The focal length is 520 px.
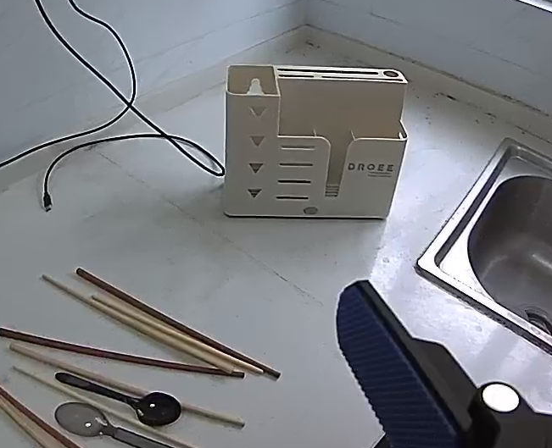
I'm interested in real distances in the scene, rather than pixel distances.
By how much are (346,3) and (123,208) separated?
2.096 ft

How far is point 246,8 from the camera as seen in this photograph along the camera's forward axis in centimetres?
88.7

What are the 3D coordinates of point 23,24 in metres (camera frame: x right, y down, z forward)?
(-0.307, -0.249, 0.557)

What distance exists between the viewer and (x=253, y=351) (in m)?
0.50

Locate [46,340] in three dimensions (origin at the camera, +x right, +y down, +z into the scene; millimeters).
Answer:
(-220, 122, 473)

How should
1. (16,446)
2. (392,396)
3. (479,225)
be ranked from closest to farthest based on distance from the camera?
(392,396)
(16,446)
(479,225)

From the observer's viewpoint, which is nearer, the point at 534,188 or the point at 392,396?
the point at 392,396

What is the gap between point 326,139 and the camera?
0.57 metres

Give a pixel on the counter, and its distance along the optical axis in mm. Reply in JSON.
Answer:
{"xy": [304, 262], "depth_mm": 601}

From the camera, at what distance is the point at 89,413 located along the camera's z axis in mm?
426

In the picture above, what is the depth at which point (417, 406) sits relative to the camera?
0.288 feet

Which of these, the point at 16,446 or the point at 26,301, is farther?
the point at 26,301

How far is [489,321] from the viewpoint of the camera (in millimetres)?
551

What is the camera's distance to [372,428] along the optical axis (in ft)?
1.48

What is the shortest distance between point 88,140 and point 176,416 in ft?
1.53

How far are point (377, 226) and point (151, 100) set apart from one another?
0.42 meters

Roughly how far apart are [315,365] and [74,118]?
19.06 inches

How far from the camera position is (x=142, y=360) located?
18.76 inches
